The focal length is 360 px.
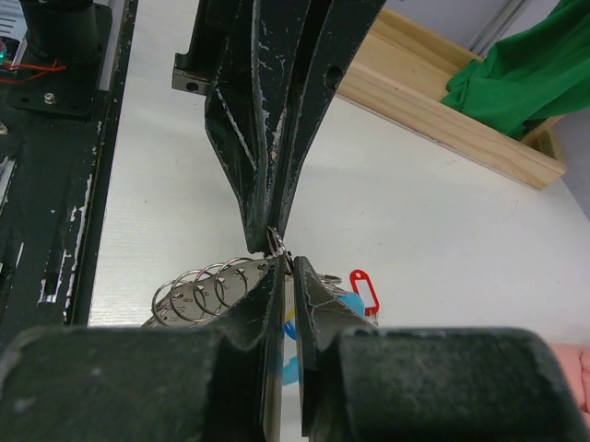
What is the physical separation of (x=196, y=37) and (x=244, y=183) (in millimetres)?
72

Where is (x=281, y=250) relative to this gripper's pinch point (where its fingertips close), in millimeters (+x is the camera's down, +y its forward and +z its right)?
(-5, 3, -4)

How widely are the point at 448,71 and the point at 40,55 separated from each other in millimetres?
635

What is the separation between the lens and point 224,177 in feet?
1.241

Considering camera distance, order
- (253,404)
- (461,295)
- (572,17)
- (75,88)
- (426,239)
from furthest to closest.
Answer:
(572,17), (426,239), (461,295), (75,88), (253,404)

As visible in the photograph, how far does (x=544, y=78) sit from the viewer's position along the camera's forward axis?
1.575 ft

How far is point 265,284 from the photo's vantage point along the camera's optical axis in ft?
0.360

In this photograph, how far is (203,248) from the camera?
328mm

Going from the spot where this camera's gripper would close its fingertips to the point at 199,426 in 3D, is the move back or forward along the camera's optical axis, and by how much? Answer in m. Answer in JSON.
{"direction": "back", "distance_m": 0.116}

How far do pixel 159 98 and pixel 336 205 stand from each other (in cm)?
23.5

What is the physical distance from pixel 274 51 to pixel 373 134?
1.302 feet

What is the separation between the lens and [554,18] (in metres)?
0.544

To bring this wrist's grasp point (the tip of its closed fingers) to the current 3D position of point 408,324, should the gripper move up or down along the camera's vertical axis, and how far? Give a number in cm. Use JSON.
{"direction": "down", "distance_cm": 8.5}

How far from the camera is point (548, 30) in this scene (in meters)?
0.560

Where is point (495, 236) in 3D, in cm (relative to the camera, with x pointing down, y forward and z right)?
(1.9, 47.5, 26.7)

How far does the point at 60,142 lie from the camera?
334mm

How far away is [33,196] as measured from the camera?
0.978 ft

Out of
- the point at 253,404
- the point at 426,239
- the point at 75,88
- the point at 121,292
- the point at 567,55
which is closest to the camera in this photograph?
the point at 253,404

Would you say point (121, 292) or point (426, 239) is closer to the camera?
point (121, 292)

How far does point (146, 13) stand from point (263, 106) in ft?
1.497

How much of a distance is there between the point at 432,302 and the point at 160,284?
0.274 meters

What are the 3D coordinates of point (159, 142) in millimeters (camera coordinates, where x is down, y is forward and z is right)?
(-84, 375, -141)

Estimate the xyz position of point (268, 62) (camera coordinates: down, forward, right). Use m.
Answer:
(-0.059, 0.132, -0.010)

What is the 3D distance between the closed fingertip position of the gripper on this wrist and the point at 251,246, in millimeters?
19

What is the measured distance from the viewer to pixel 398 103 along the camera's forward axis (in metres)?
0.509

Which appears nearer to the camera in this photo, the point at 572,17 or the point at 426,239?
the point at 426,239

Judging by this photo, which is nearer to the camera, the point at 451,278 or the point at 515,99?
the point at 451,278
